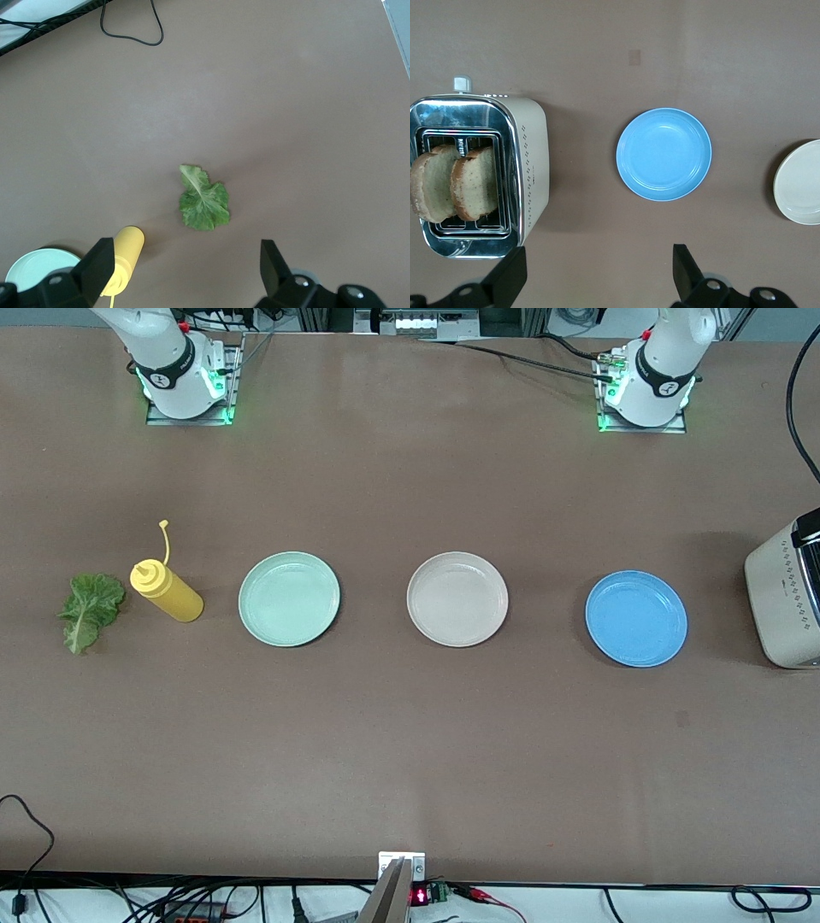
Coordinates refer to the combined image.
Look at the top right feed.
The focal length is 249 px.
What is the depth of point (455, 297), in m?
0.099
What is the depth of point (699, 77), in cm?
50.3
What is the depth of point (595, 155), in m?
0.534
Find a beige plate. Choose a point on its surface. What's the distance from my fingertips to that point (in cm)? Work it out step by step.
Where the fingertips would meet: pixel (601, 250), depth ≈ 16.4 cm
Beige plate: pixel (800, 186), depth ≈ 54.4 cm
Ahead = object depth − fingertip depth = 54.4 − 16.4 = 38.0 cm
Right of the fingertips ≈ 41.4 cm
Down from the fingertips ≈ 0.5 cm
Straight-line distance = √(ahead² + right² + down²) = √(38.0² + 41.4² + 0.5²) = 56.2 cm
